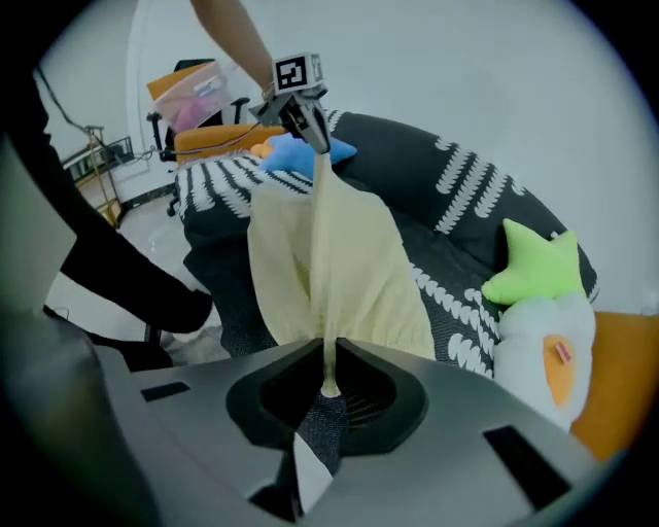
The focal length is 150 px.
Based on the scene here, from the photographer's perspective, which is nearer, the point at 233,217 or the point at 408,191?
the point at 233,217

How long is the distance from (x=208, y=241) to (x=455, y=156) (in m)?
0.66

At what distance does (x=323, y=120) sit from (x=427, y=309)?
403 millimetres

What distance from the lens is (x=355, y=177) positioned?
0.55 metres

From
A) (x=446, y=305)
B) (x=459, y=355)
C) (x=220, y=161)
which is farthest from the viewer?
(x=220, y=161)

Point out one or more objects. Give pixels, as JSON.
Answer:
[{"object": "shorts", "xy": [331, 269]}]

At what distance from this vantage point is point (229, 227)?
25.2cm

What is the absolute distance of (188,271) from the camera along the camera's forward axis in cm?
19.1

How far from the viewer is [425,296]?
21.8 centimetres

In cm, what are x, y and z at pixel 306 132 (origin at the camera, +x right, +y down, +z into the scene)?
(-4.6, -25.8, 25.8)

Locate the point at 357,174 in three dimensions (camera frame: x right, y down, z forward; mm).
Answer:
(107, -334, 548)

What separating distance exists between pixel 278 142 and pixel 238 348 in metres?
0.67

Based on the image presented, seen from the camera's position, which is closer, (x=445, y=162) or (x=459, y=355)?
(x=459, y=355)

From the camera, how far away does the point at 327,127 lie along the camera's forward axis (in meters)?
0.28

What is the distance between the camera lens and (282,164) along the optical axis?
47.8cm

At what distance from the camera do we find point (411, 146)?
41.7 centimetres

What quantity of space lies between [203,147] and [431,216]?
3.195ft

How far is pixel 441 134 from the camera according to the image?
0.37 meters
